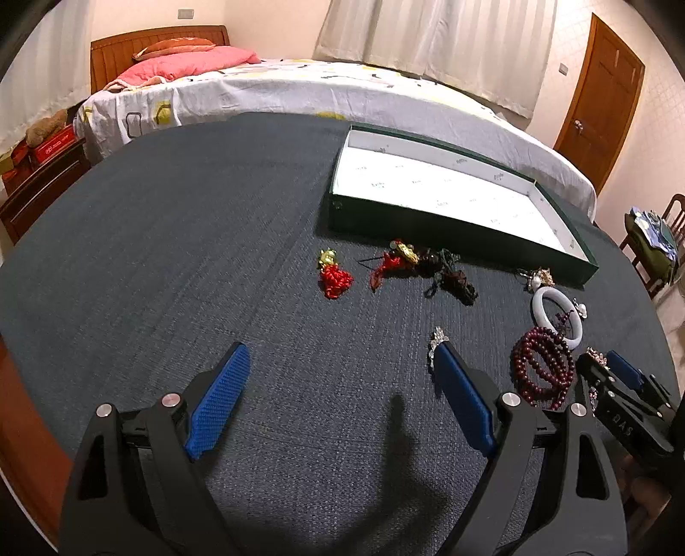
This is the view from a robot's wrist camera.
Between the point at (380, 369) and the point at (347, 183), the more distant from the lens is the point at (347, 183).
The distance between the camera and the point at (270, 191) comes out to 24.8 centimetres.
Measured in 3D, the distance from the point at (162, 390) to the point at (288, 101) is 66.7 centimetres.
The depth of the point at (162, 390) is 11.2 centimetres.
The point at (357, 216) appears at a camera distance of 20.4 centimetres.
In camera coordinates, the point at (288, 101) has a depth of 54.7 centimetres.
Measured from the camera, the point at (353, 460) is 10.7 centimetres away.
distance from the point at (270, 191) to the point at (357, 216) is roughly 10.1 centimetres
